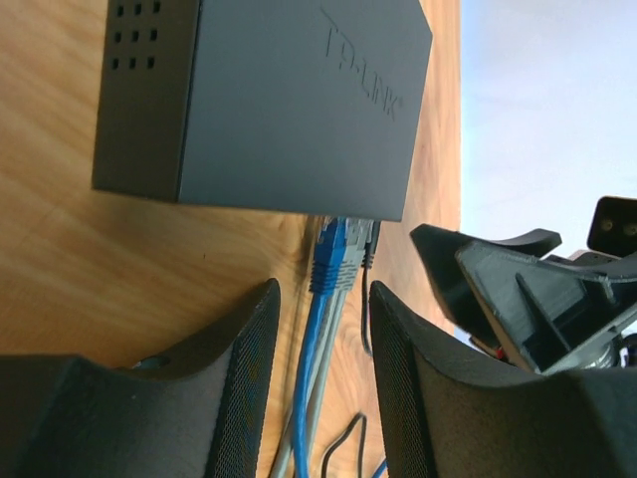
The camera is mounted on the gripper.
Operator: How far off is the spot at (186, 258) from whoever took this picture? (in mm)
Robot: 108mm
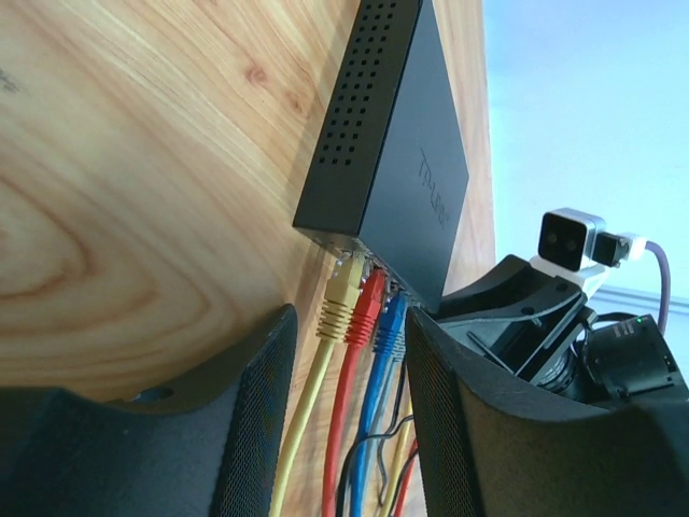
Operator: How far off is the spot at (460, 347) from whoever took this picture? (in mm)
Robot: 108mm
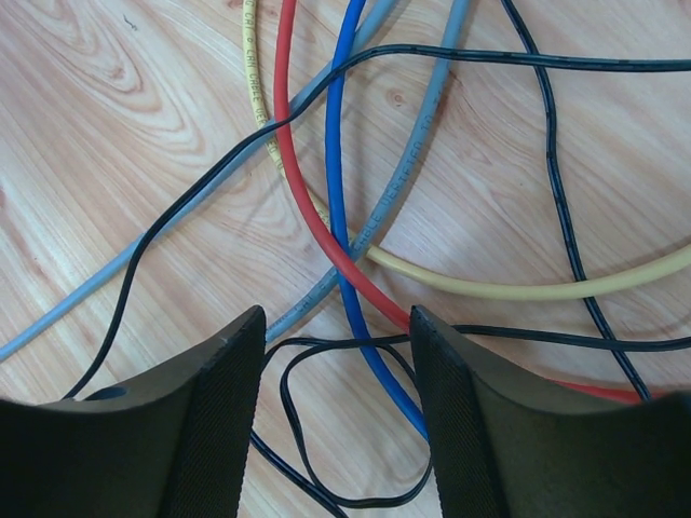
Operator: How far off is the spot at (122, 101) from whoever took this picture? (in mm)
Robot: 222mm
